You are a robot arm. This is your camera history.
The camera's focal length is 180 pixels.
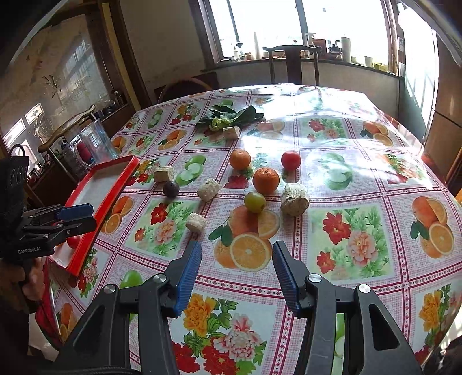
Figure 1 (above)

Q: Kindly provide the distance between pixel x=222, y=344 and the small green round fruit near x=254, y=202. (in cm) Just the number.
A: 16.3
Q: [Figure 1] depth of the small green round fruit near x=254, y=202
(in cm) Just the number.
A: 21.2
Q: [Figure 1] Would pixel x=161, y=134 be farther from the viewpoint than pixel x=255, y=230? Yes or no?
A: yes
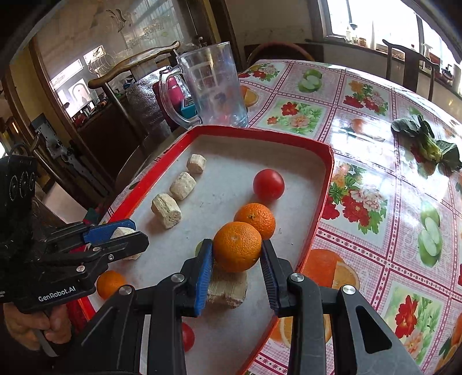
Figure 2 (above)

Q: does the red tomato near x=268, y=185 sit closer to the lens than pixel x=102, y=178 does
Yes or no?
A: yes
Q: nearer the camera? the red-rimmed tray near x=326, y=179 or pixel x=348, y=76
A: red-rimmed tray near x=326, y=179
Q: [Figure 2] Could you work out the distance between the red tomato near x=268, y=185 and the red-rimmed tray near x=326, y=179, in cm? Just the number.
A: 5.9
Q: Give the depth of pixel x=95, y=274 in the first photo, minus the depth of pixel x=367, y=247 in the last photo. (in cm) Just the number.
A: 6.7
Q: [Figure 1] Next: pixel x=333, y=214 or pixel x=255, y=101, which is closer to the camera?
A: pixel x=333, y=214
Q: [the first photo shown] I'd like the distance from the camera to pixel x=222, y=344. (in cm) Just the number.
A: 12.4
